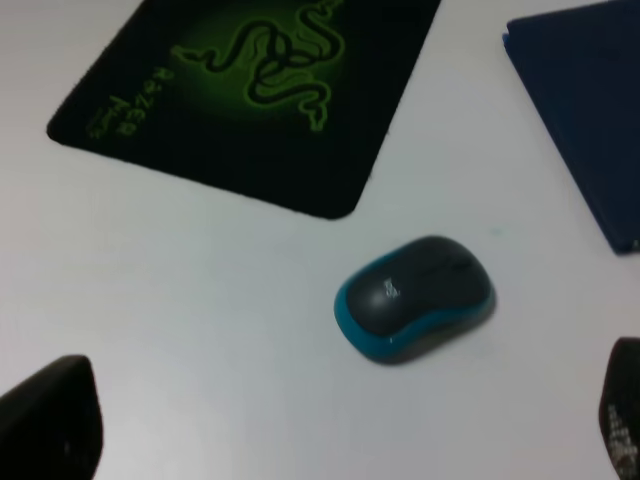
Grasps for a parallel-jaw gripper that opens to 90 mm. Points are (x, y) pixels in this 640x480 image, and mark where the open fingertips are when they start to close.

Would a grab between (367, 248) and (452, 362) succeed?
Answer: Yes

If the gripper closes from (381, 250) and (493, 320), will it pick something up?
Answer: Yes

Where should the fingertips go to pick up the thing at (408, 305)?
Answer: [[377, 252], [450, 353]]

